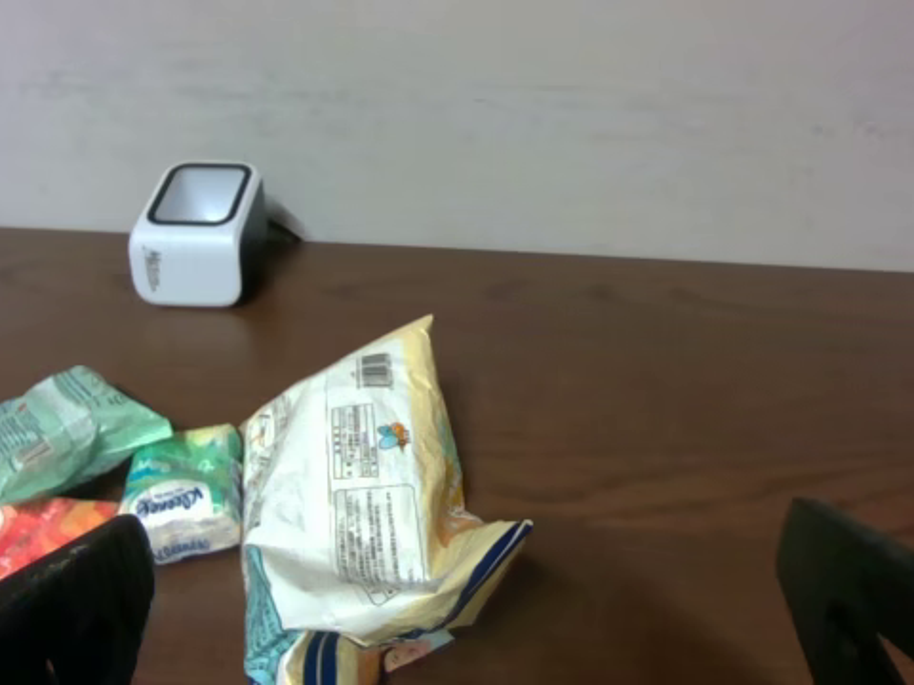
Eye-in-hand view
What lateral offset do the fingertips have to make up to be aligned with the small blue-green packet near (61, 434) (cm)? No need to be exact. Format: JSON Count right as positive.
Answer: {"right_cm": -19}
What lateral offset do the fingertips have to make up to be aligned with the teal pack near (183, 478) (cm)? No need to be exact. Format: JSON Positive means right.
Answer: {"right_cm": -13}
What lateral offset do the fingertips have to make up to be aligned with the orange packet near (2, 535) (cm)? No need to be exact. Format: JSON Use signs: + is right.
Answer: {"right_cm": -20}
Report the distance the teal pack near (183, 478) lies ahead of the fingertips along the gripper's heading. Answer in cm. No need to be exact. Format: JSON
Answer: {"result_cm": 16}
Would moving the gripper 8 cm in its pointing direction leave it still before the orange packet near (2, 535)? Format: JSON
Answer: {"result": true}
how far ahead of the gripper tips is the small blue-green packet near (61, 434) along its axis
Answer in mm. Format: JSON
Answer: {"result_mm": 181}
